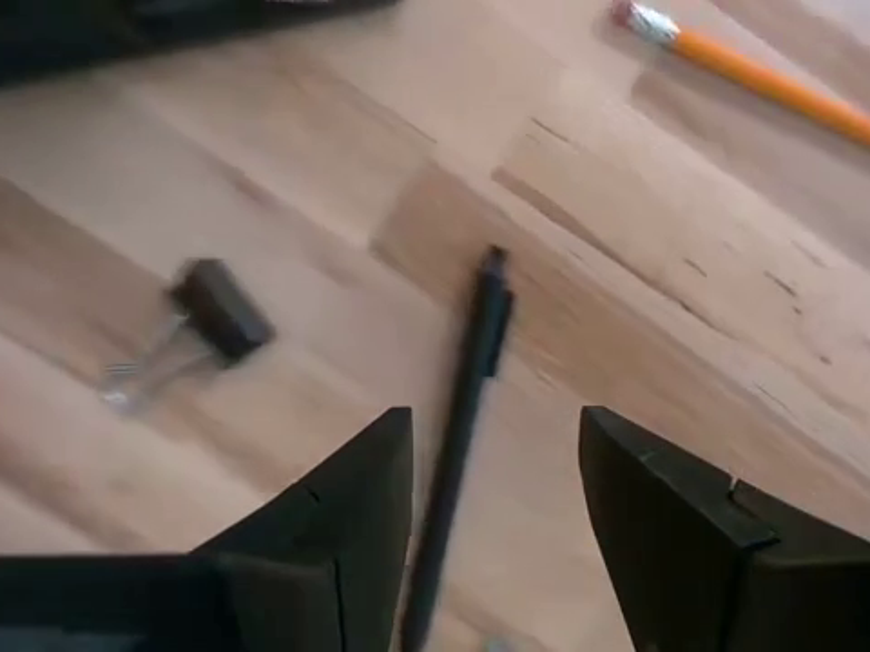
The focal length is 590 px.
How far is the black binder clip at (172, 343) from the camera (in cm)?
19.7
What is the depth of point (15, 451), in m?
0.191
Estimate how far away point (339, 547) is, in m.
0.059
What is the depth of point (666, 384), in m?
0.199
